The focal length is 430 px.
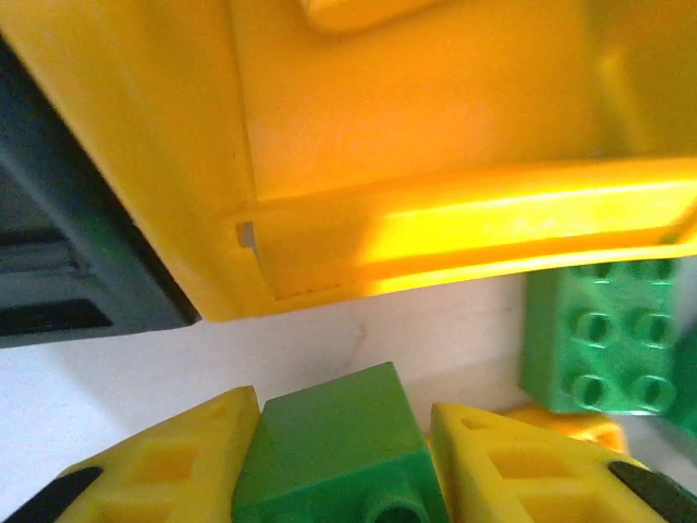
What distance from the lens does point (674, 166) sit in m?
0.080

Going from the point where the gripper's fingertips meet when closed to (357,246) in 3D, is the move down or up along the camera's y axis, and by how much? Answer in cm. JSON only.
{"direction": "up", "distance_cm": 3.7}

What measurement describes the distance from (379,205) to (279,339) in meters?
0.063

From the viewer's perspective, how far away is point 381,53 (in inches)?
4.46

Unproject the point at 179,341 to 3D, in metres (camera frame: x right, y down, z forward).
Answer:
(-0.048, 0.023, 0.121)

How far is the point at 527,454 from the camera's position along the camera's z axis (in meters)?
0.070

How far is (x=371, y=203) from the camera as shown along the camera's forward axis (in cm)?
7.5

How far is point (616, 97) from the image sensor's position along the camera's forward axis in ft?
0.366

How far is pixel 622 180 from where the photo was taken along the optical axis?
79mm

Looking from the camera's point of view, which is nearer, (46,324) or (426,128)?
(46,324)

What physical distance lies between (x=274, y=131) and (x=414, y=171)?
0.127ft

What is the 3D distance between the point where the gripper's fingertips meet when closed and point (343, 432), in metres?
0.018

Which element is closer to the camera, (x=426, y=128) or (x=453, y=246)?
(x=453, y=246)

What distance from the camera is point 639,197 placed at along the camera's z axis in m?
0.082

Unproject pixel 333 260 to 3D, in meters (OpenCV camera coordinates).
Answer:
(-0.003, 0.000, 0.082)

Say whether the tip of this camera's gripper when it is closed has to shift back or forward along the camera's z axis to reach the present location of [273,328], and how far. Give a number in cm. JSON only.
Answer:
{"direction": "forward", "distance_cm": 2.9}

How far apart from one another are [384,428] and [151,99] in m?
0.061

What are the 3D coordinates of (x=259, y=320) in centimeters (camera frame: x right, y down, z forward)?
(-2.5, 1.7, 12.2)

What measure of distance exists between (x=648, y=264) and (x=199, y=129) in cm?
10.7

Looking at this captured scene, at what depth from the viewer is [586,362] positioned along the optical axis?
0.108m

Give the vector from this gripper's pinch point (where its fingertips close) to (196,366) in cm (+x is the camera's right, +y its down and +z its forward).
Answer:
(-4.5, -0.5, 2.8)

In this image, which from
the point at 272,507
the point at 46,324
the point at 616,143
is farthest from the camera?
the point at 616,143

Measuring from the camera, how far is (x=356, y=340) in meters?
0.124

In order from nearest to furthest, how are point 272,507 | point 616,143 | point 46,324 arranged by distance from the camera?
point 272,507 < point 46,324 < point 616,143

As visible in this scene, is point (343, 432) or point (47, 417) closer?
point (343, 432)

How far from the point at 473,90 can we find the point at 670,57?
0.044 meters

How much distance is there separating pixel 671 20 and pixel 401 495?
4.42 inches
